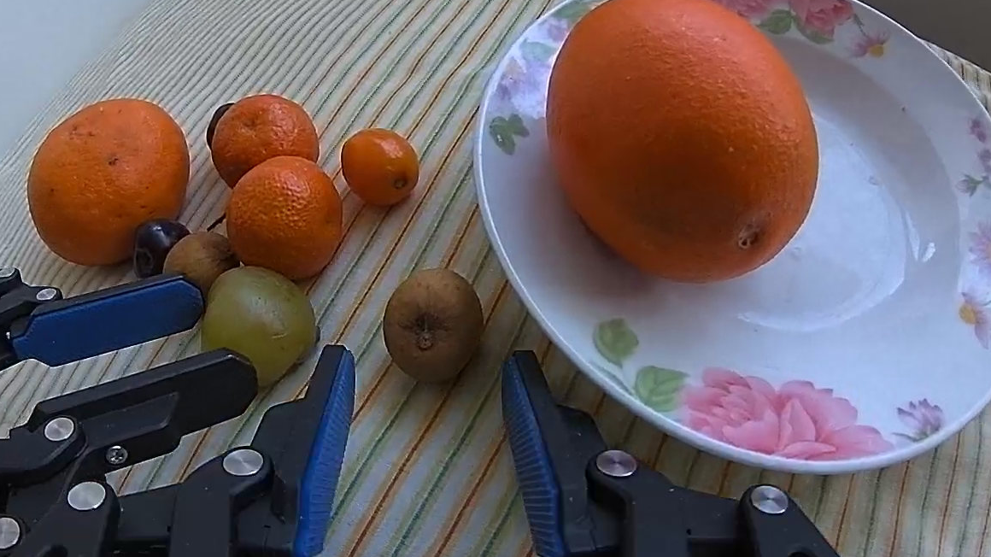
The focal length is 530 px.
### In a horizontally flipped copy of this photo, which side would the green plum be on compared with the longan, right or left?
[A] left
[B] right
B

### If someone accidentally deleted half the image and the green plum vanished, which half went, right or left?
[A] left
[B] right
A

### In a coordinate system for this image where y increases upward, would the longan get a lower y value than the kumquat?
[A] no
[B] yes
B

